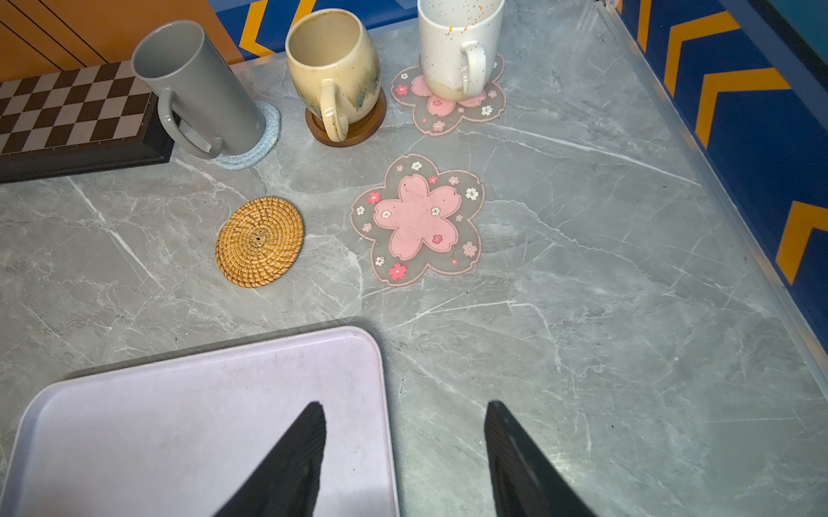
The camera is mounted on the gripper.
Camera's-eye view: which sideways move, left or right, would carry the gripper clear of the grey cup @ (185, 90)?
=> Right
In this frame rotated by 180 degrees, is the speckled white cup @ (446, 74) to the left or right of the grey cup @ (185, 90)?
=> Left
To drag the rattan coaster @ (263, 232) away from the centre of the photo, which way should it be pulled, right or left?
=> Left
